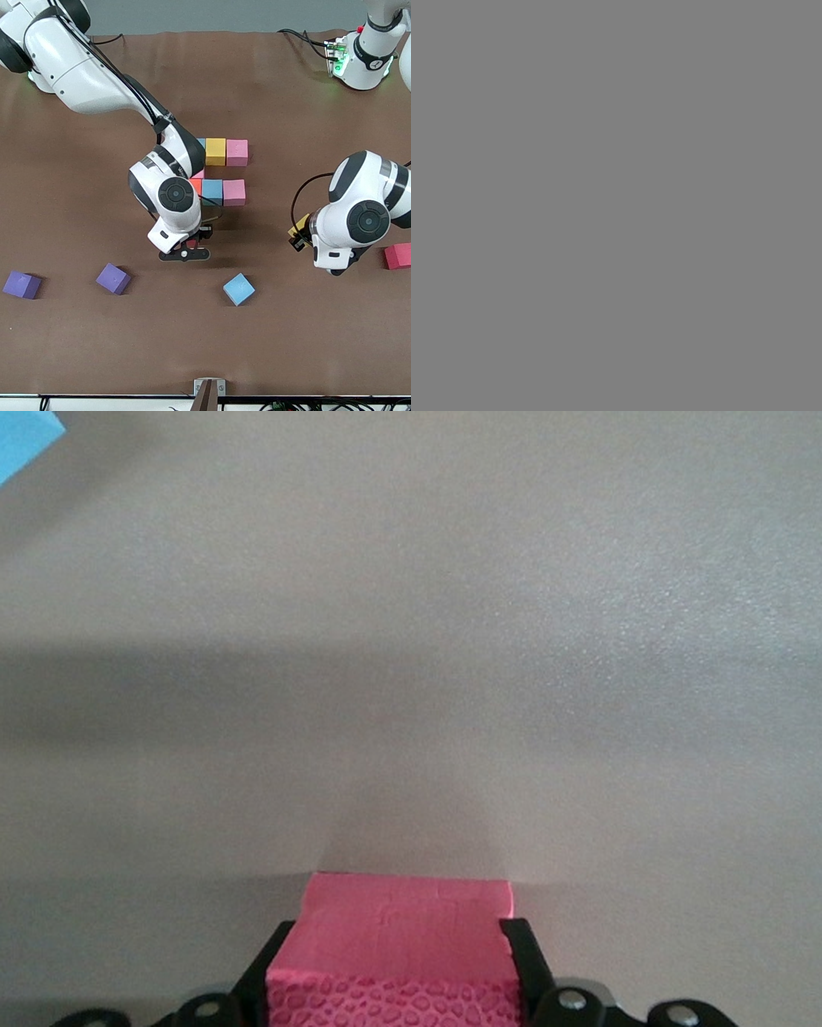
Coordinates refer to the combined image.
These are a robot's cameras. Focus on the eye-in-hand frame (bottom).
- Need the farther of the spot at x=348, y=442 and the pink foam cube at pixel x=393, y=988 from the camera.
Options: the pink foam cube at pixel x=393, y=988 | the spot at x=348, y=442
- the spot at x=348, y=442
- Distance of the spot at x=349, y=495 from the lens?
Options: 554 millimetres | 252 millimetres | 170 millimetres | 374 millimetres
- 170 millimetres
- Along the viewing direction, how far away is the spot at x=220, y=595?
Options: 1322 millimetres | 674 millimetres | 175 millimetres | 344 millimetres
- 175 millimetres
- Are the camera and the spot at x=180, y=545 separated by more than 70 millimetres?
Options: No | Yes
- Yes
- Could you estimate how far the spot at x=332, y=679 is from the camera?
Options: 116 millimetres | 410 millimetres | 176 millimetres | 269 millimetres
- 176 millimetres
- Distance of the pink foam cube at pixel x=393, y=988 relative to the spot at x=332, y=679?
Options: 63 millimetres | 89 millimetres | 45 millimetres | 125 millimetres
- 89 millimetres
- How far back from the lens is the spot at x=110, y=671?
Options: 180 millimetres | 102 millimetres
- 180 millimetres
- I'm checking: the spot at x=549, y=680 further than 90 millimetres from the camera?
Options: Yes | No
- Yes
